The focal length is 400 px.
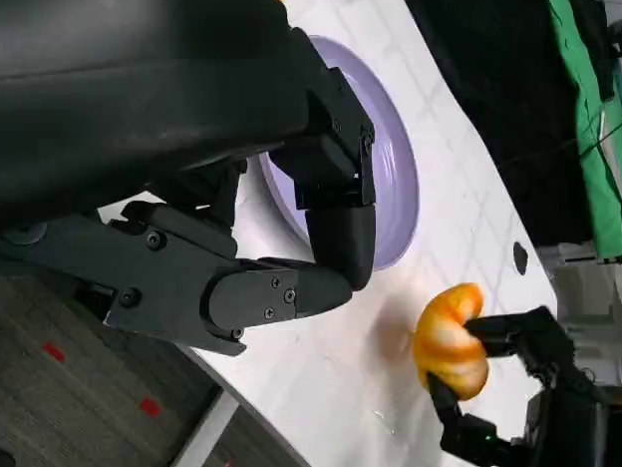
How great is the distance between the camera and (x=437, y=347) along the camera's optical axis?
30.1 cm

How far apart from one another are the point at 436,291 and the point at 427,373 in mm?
137

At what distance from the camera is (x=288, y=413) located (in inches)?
10.50

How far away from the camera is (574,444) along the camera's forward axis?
0.751 ft

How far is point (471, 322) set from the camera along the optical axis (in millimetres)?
306

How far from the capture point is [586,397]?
236mm

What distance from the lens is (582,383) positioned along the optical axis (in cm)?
24.4

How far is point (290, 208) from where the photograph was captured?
0.929 feet

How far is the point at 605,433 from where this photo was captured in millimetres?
232

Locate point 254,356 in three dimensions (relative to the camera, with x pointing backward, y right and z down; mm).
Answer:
(-254, -36, 80)

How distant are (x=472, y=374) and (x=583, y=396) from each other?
0.074 m

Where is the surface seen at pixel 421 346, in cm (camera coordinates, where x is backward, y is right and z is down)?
(-31.0, 8.8, 9.0)

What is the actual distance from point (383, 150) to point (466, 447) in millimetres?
267

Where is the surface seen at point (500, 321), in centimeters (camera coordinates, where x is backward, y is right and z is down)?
(-29.8, 14.6, 6.8)

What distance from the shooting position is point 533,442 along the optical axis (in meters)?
0.246
